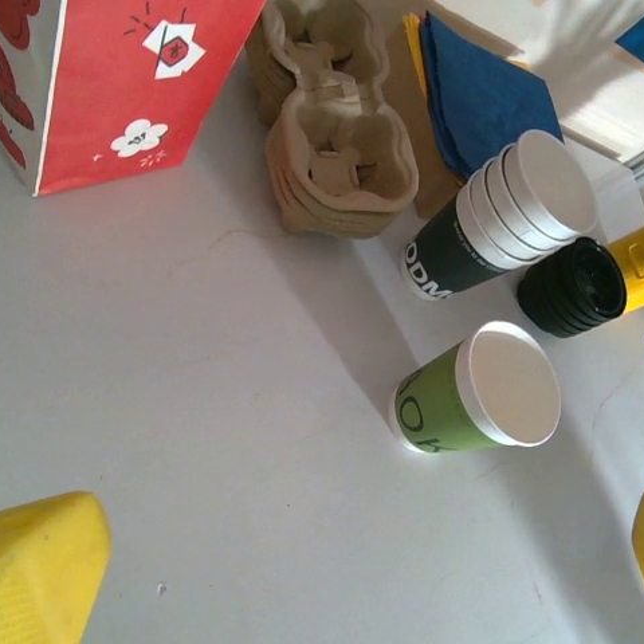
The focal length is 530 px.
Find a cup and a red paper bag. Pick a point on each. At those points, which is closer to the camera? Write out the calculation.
Cup: at (486, 395), depth ≈ 33.8 cm
Red paper bag: at (95, 90), depth ≈ 27.2 cm
Compare the depths: 27.2 < 33.8
Closer to the camera: red paper bag
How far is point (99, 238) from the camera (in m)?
0.35
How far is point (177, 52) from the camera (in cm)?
28.1
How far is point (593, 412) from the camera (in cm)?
57.8
